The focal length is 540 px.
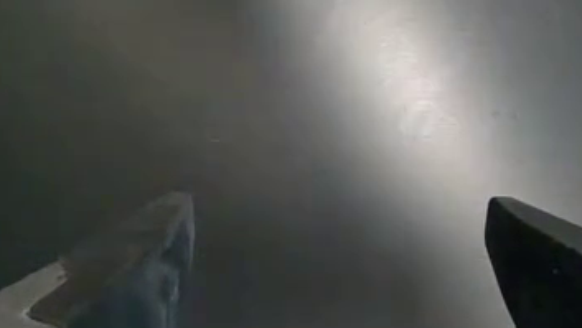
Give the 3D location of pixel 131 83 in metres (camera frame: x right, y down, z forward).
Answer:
(-0.065, -0.033, 0.215)

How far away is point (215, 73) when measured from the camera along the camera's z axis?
8.34 inches

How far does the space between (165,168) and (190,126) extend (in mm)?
19

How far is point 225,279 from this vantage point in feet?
0.662

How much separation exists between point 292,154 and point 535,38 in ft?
0.335

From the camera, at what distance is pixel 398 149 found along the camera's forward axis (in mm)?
201

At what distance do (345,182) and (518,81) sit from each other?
75 millimetres

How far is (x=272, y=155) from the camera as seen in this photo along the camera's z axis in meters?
0.205

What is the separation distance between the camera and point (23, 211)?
21.3cm

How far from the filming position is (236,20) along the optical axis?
0.700 feet

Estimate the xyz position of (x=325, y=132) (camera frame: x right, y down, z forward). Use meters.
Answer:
(0.013, -0.012, 0.204)

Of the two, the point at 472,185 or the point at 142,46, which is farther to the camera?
the point at 142,46

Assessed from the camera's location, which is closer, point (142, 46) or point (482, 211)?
point (482, 211)

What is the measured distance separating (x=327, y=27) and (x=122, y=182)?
0.331 ft

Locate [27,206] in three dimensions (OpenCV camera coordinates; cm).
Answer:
(-10.5, 1.7, 21.3)

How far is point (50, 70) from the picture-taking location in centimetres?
21.9

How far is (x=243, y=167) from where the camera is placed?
0.206 m

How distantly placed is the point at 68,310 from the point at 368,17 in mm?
173

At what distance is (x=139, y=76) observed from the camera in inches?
8.46

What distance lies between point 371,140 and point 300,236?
0.146 ft
